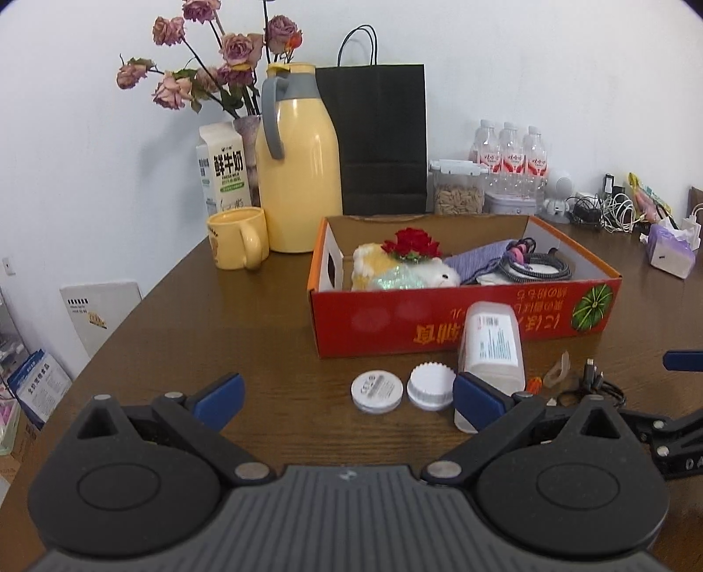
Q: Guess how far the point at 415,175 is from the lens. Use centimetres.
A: 61.0 centimetres.
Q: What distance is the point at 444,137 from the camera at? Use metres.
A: 0.675 metres.
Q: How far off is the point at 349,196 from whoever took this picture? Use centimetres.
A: 64.0 centimetres.
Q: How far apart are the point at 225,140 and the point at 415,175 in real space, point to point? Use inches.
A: 14.7 inches.
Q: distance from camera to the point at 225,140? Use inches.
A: 20.9 inches.
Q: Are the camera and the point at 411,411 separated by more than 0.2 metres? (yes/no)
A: Yes.
